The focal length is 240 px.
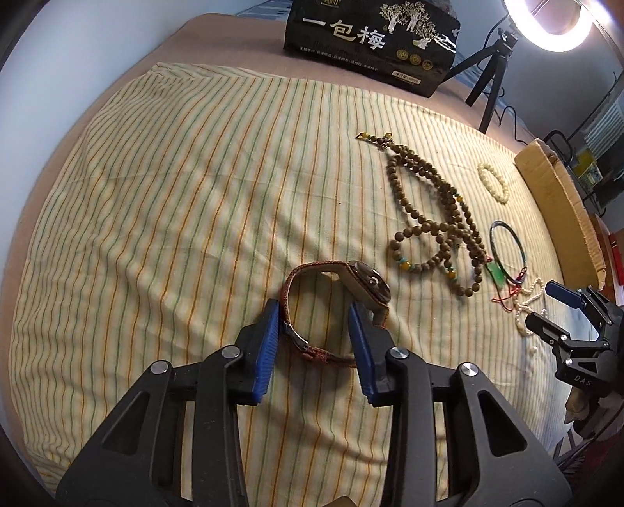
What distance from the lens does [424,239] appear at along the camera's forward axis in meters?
0.165

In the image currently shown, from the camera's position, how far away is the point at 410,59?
236mm

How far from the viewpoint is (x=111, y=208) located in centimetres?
12.2

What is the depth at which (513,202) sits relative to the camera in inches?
8.92

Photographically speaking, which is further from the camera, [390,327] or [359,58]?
[359,58]

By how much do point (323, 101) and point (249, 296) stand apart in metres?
0.195

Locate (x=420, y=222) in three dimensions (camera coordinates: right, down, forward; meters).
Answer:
(0.078, -0.017, 0.162)

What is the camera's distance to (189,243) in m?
0.127

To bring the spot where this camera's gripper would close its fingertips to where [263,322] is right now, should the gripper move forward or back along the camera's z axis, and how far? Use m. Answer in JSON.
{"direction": "back", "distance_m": 0.032}

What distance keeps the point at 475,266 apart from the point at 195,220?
0.196 m

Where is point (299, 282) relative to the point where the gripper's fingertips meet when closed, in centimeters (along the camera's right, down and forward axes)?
(-0.7, -1.4, 0.3)

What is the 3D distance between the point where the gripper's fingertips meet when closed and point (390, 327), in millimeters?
49

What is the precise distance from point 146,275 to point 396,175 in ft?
0.623

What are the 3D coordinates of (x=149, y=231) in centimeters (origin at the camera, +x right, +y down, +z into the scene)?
(-10.0, -0.9, 12.3)

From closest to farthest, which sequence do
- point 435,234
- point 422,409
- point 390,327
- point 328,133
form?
point 422,409
point 390,327
point 435,234
point 328,133

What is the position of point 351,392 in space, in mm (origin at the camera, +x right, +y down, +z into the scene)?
(22, 82, 117)

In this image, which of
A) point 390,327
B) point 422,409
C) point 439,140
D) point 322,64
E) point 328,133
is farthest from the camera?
point 322,64

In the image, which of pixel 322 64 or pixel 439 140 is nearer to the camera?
pixel 439 140

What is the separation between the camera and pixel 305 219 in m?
0.150

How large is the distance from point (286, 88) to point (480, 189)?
23.2 centimetres

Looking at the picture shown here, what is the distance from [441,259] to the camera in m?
0.159

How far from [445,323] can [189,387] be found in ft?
0.514

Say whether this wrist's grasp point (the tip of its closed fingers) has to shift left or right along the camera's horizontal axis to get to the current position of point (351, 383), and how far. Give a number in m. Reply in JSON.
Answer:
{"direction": "right", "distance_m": 0.022}

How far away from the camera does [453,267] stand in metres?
0.155

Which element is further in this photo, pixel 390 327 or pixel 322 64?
pixel 322 64

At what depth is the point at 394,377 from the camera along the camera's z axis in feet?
0.222

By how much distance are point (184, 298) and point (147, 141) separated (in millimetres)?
132
